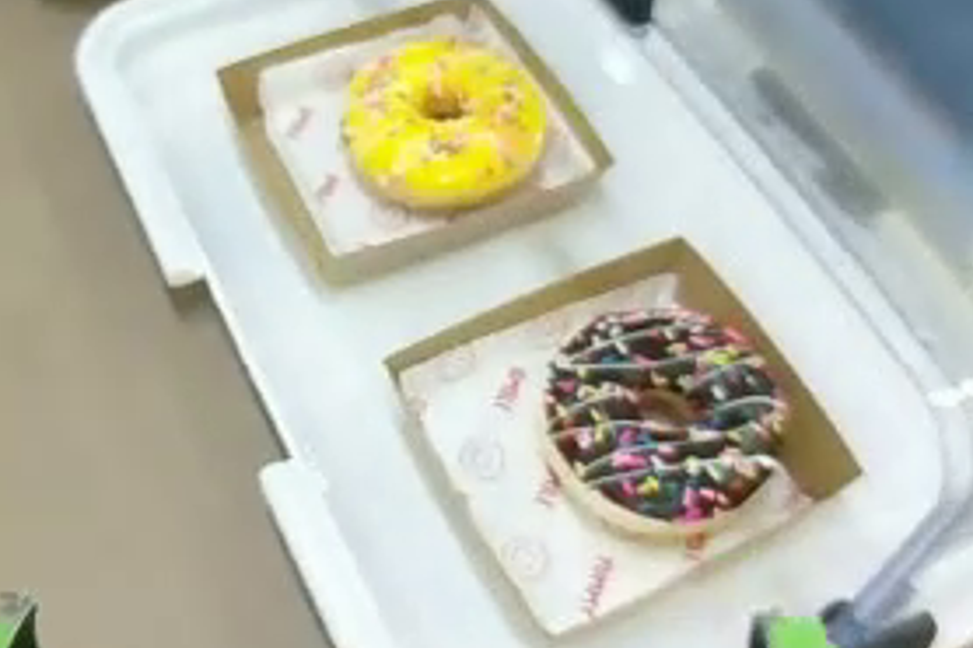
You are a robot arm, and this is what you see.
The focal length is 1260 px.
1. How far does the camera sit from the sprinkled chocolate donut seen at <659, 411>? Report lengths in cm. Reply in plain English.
From the lens, the sprinkled chocolate donut seen at <659, 411> is about 45.5 cm away.
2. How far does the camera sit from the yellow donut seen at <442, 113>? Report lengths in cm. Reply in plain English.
From the lens, the yellow donut seen at <442, 113> is about 57.6 cm away.
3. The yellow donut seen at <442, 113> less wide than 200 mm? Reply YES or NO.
YES.
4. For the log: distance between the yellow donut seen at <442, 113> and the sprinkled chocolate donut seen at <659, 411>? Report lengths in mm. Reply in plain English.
Between the yellow donut seen at <442, 113> and the sprinkled chocolate donut seen at <659, 411>, the distance is 187 mm.
